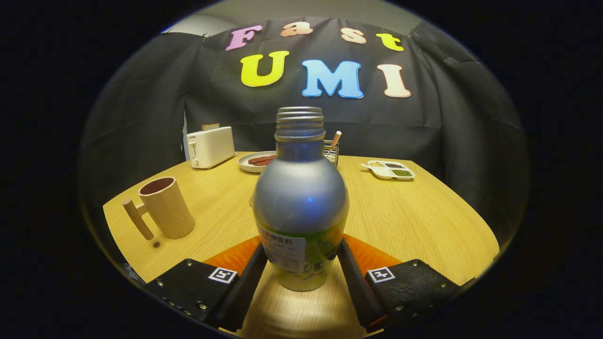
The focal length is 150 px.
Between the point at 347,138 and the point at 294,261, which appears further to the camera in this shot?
the point at 347,138

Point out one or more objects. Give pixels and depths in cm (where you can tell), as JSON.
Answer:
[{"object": "white plastic toaster", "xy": [210, 147], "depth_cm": 52.0}, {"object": "round light-wood table", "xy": [424, 221], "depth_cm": 21.5}, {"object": "white divided dish", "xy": [388, 170], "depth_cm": 42.7}, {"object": "wire utensil holder", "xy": [332, 151]}]

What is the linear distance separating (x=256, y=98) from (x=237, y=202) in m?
0.722

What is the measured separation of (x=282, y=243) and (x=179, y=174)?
25.27 inches

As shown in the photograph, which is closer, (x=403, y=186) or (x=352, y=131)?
(x=403, y=186)

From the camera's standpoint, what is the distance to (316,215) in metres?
0.081

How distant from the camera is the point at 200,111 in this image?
80.4 cm

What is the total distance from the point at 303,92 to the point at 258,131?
344 mm

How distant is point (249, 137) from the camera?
2.709 feet

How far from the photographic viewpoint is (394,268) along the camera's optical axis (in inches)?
2.64

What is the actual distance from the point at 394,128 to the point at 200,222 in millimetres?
831

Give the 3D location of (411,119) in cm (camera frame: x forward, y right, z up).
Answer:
(58.0, 52.2, 31.9)

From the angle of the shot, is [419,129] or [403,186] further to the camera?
[419,129]

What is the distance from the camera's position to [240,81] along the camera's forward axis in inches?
27.61

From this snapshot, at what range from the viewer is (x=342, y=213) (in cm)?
9.2

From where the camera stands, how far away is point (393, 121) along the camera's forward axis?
24.45 inches

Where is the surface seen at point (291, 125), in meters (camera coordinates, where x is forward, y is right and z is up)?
(0.080, -0.008, 0.032)

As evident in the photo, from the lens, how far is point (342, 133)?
0.715 metres
